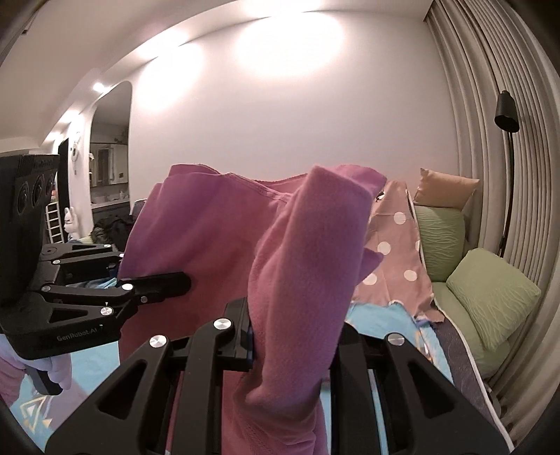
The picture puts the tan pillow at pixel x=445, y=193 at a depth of 92.2 cm.
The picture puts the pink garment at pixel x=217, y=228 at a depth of 15.5 cm.
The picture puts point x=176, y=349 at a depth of 6.5 cm.
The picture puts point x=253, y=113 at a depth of 132.7 cm.
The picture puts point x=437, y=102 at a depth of 97.6 cm.
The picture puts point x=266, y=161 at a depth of 132.8 cm.
